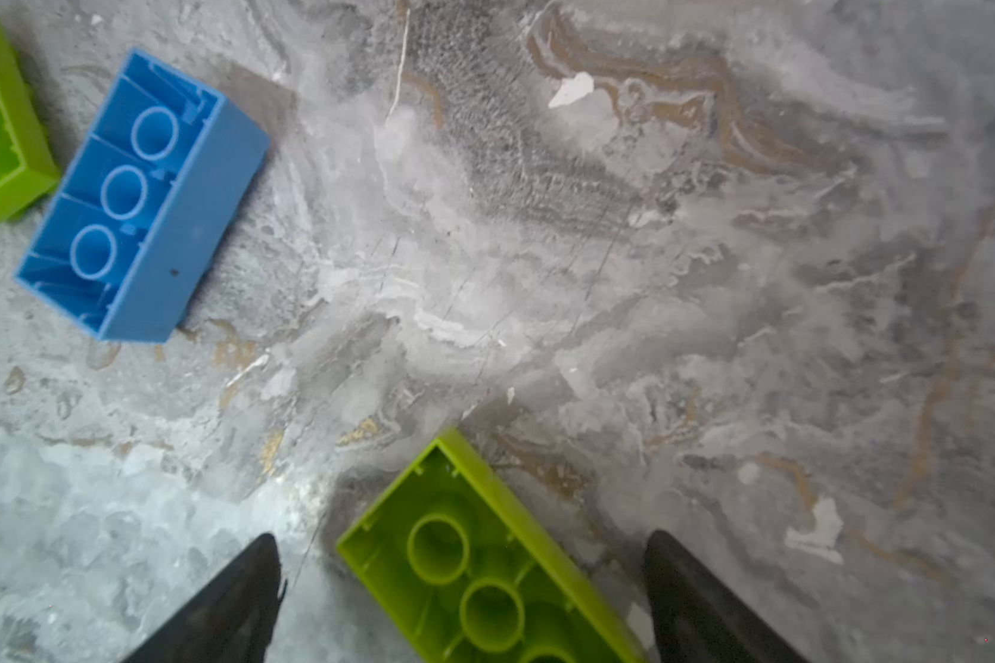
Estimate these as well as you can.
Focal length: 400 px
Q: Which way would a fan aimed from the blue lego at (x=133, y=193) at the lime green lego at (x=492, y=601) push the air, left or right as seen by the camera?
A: Right
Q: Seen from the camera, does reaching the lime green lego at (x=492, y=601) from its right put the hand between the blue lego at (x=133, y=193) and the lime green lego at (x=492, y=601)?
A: No
